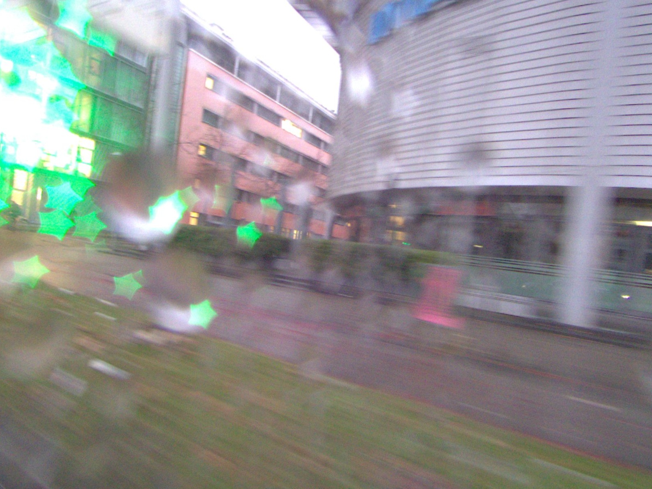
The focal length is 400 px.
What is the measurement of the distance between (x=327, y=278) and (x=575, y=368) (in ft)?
24.6

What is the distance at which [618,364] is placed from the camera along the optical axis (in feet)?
21.6

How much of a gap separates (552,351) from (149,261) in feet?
44.5

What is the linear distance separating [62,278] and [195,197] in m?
34.2

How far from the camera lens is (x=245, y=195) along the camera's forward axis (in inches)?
1911

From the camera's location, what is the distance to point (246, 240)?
13749 millimetres

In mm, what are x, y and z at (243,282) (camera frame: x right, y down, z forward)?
(-2486, 1099, 11966)

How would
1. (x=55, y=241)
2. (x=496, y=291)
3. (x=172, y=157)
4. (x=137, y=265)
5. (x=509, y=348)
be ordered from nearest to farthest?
(x=509, y=348) < (x=496, y=291) < (x=137, y=265) < (x=55, y=241) < (x=172, y=157)

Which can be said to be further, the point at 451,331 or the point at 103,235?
the point at 103,235

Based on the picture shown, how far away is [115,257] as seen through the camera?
51.5ft

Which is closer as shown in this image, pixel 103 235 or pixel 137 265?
pixel 137 265

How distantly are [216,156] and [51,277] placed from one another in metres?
36.7

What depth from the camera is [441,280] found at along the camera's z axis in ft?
20.5

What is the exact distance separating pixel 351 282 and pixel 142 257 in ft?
30.3

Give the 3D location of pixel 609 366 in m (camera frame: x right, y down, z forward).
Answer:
(4.40, 1.84, 6.38)

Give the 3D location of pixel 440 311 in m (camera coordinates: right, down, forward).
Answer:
(1.74, 0.99, 6.21)

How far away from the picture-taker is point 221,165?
44.5 metres

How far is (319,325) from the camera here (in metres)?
7.09

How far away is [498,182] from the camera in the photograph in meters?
12.5

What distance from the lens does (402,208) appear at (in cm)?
1668

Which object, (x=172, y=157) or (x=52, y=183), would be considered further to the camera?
(x=172, y=157)

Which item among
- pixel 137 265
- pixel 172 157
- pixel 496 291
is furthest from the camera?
pixel 172 157

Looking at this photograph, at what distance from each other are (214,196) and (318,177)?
22186 millimetres
